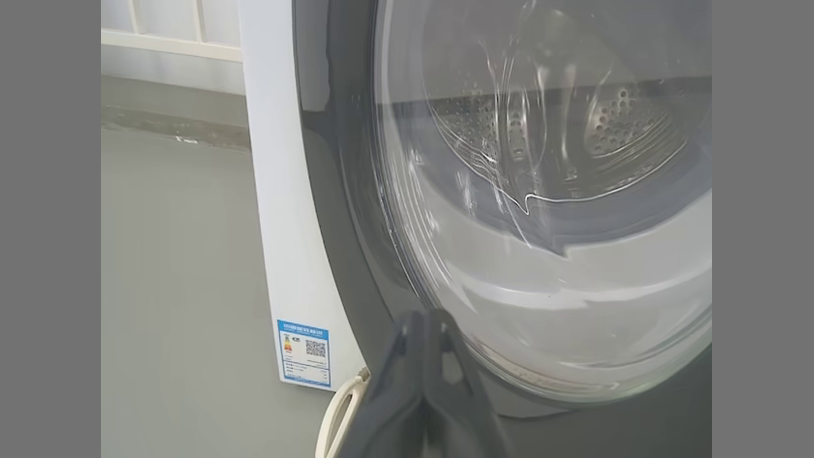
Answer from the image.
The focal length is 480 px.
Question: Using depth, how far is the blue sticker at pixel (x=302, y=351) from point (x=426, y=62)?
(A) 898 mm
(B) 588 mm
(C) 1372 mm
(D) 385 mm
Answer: D

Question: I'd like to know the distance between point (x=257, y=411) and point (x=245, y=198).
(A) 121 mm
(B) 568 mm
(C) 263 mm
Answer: B

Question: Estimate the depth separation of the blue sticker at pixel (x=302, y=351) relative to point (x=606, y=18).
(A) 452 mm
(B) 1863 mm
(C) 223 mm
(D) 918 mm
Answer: C

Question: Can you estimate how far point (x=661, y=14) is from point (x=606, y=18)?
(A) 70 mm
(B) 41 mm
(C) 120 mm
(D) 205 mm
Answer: B

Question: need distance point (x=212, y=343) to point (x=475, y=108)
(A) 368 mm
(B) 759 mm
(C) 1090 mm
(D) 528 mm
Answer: D

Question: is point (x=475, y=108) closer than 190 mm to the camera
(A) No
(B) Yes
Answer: A

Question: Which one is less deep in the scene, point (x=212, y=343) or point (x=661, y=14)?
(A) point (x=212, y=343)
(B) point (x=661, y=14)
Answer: B

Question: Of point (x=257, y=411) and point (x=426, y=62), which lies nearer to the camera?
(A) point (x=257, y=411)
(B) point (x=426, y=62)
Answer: B

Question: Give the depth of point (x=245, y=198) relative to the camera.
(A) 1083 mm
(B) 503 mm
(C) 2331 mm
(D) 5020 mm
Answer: A

